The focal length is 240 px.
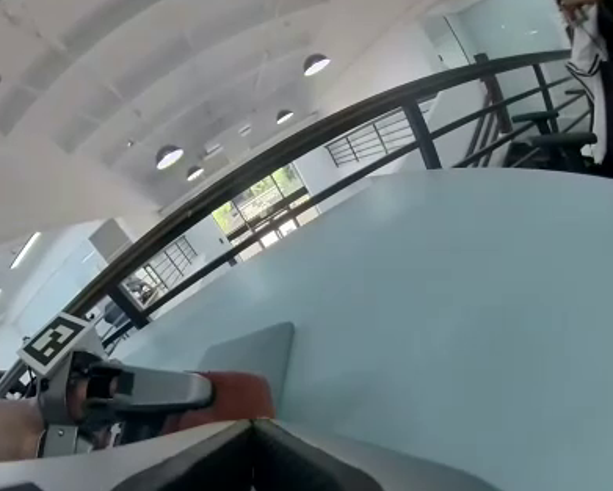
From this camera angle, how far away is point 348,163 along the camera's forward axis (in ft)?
23.848

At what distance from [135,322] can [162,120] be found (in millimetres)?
5021

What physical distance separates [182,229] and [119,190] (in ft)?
16.725

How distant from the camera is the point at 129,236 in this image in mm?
4324

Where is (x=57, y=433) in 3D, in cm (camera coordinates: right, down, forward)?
(-17.6, 12.8, 7.4)

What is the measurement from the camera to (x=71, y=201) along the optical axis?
105.57 inches

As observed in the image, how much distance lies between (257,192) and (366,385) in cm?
690.5

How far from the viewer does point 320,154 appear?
723.6cm

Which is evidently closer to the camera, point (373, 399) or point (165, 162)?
point (373, 399)

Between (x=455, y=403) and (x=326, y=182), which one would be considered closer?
(x=455, y=403)

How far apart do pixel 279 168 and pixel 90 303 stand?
3.064ft

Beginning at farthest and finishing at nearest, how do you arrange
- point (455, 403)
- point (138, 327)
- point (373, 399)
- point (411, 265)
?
point (138, 327) > point (411, 265) > point (373, 399) > point (455, 403)

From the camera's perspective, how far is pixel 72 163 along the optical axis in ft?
9.580

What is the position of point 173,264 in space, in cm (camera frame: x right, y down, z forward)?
(-317.3, 35.3, 510.2)

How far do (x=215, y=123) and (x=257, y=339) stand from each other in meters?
6.458

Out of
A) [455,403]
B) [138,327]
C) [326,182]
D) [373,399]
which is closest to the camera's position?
[455,403]

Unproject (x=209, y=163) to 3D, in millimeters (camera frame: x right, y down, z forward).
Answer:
(-2536, -2314, 6117)

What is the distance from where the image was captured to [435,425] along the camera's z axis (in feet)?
0.389

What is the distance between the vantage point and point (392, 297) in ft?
0.859

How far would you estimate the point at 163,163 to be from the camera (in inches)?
138.29

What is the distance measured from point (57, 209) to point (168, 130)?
305.0 cm

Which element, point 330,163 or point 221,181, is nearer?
point 221,181

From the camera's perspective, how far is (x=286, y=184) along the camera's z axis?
7.186 meters
